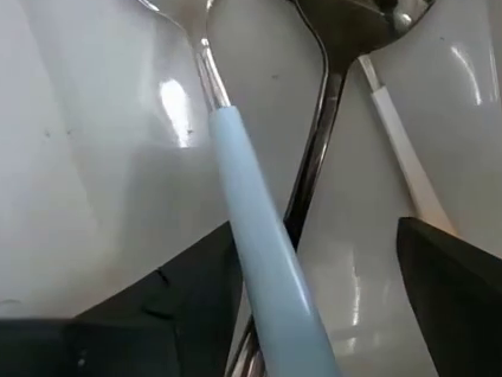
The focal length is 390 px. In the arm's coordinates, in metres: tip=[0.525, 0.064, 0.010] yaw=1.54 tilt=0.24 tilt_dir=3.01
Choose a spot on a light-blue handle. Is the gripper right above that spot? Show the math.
Light-blue handle: pixel (242, 189)
Where the gripper would land: (328, 235)
Offset right in the image ≈ -0.023 m
Offset up in the image ≈ 0.017 m
Image right, in the arm's axes = (cos(yaw), sin(yaw)) = (cos(1.54), sin(1.54)) = (0.031, 1.000)
Image up, in the arm's axes = (-sin(yaw), cos(yaw)) = (-1.000, 0.031)
Move = offset right × image right + offset up × image up = -0.023 × (0.031, 1.000) + 0.017 × (-1.000, 0.031) = (-0.018, -0.022) m
Goal = tip + move = (0.525, 0.064) + (-0.018, -0.022) = (0.507, 0.042) m
Distance to move = √((-0.018)² + (-0.022)²) = 0.028 m
Lined up (within 0.02 m)? 0.028 ≥ 0.02, so no
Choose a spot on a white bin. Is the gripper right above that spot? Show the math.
White bin: pixel (23, 141)
Where the gripper would land: (328, 235)
Offset right in the image ≈ -0.081 m
Offset up in the image ≈ 0.028 m
Image right, in the arm's axes = (cos(yaw), sin(yaw)) = (cos(1.54), sin(1.54)) = (0.031, 1.000)
Image up, in the arm's axes = (-sin(yaw), cos(yaw)) = (-1.000, 0.031)
Move = offset right × image right + offset up × image up = -0.081 × (0.031, 1.000) + 0.028 × (-1.000, 0.031) = (-0.031, -0.080) m
Goal = tip + move = (0.525, 0.064) + (-0.031, -0.080) = (0.494, -0.016) m
Distance to move = √((-0.031)² + (-0.080)²) = 0.086 m
Lined up (within 0.02 m)? 0.086 ≥ 0.02, so no
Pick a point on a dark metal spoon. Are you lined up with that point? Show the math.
Dark metal spoon: pixel (323, 117)
Where the gripper would land: (328, 235)
Offset right in the image ≈ -0.003 m
Offset up in the image ≈ 0.034 m
Image right, in the arm's axes = (cos(yaw), sin(yaw)) = (cos(1.54), sin(1.54)) = (0.031, 1.000)
Image up, in the arm's axes = (-sin(yaw), cos(yaw)) = (-1.000, 0.031)
Move = offset right × image right + offset up × image up = -0.003 × (0.031, 1.000) + 0.034 × (-1.000, 0.031) = (-0.034, -0.002) m
Goal = tip + move = (0.525, 0.064) + (-0.034, -0.002) = (0.491, 0.062) m
Distance to move = √((-0.034)² + (-0.002)²) = 0.034 m
Lined up (within 0.02 m)? 0.034 ≥ 0.02, so no
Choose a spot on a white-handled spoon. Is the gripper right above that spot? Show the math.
White-handled spoon: pixel (401, 141)
Where the gripper would land: (328, 235)
Offset right in the image ≈ 0.019 m
Offset up in the image ≈ 0.028 m
Image right, in the arm's axes = (cos(yaw), sin(yaw)) = (cos(1.54), sin(1.54)) = (0.031, 1.000)
Image up, in the arm's axes = (-sin(yaw), cos(yaw)) = (-1.000, 0.031)
Move = offset right × image right + offset up × image up = 0.019 × (0.031, 1.000) + 0.028 × (-1.000, 0.031) = (-0.027, 0.020) m
Goal = tip + move = (0.525, 0.064) + (-0.027, 0.020) = (0.498, 0.084) m
Distance to move = √((-0.027)² + 0.020²) = 0.034 m
Lined up (within 0.02 m)? 0.034 ≥ 0.02, so no
